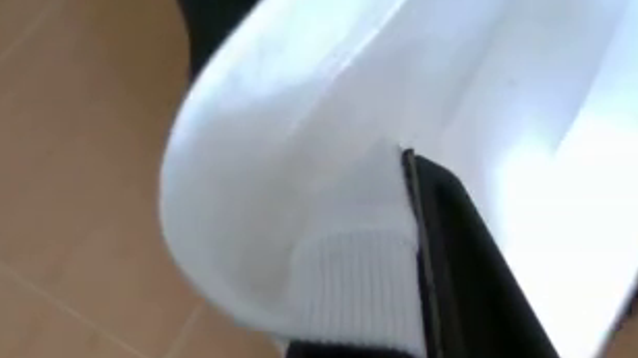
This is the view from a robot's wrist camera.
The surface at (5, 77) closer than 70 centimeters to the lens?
no
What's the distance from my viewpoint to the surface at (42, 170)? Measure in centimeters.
The range from the camera to the surface at (42, 170) is 149.1 centimeters.
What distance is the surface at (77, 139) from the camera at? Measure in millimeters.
The distance from the camera to the surface at (77, 139) is 1529 millimeters.
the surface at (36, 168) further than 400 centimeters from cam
no
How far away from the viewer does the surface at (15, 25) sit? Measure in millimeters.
The distance from the camera to the surface at (15, 25) is 1695 millimeters.
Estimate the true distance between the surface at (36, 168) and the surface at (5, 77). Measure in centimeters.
The segment joining the surface at (36, 168) and the surface at (5, 77) has a length of 27.6 centimeters.
